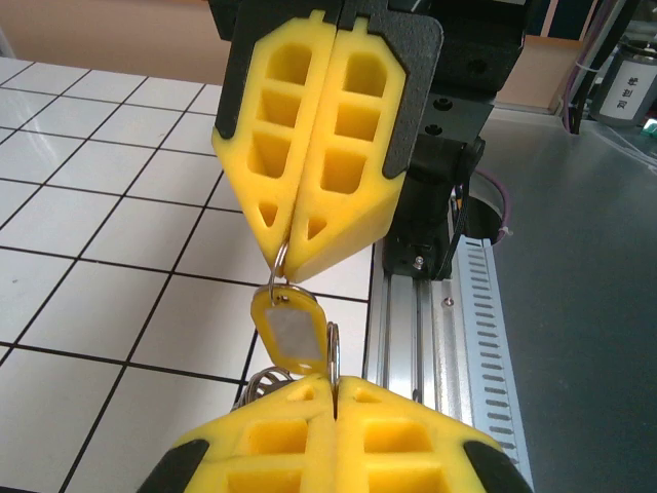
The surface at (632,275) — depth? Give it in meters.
Its depth is about 0.442 m.
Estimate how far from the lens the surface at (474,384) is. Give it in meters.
Its depth is about 0.346 m.
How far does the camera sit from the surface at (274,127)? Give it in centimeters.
Estimated at 10.2 cm.
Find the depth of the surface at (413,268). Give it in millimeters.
418 mm.
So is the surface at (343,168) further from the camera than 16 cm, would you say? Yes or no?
no
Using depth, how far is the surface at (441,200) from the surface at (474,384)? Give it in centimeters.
approx 18.7 cm
